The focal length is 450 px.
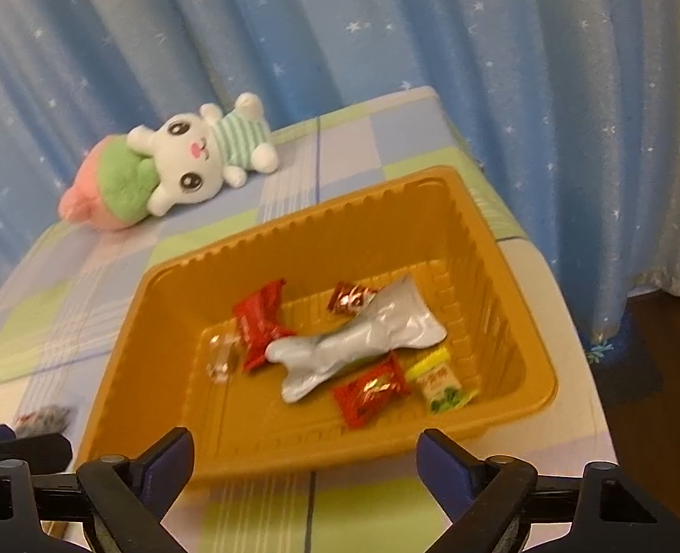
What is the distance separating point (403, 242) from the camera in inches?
14.09

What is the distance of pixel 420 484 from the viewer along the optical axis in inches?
9.20

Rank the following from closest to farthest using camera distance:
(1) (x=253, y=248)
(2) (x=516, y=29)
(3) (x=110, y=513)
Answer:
(3) (x=110, y=513), (1) (x=253, y=248), (2) (x=516, y=29)

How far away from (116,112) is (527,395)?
34.83 inches

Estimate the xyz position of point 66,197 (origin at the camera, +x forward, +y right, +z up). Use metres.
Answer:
(0.554, -0.374, 0.119)

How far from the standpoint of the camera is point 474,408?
0.189 metres

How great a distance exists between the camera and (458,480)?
0.098 metres

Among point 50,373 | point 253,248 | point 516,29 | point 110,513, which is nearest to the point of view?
point 110,513

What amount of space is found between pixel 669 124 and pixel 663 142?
46 mm

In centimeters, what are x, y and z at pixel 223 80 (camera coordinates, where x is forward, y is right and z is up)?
(71.2, -18.9, 33.4)

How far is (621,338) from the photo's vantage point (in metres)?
1.048

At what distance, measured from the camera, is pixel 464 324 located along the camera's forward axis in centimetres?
30.4

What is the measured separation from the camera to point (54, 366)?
446 mm

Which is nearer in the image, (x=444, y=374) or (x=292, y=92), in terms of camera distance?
(x=444, y=374)

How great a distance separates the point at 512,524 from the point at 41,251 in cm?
91.4

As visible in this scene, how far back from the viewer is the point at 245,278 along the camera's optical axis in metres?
0.378

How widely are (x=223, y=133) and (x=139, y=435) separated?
41.5 centimetres

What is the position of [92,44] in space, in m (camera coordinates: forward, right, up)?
(0.709, -0.456, 0.458)

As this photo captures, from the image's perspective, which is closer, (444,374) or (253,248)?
(444,374)

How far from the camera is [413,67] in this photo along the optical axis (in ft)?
2.238

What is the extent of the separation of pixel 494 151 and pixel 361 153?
42.4cm

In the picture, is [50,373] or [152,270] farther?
[50,373]

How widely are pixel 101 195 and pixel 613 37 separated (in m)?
0.814
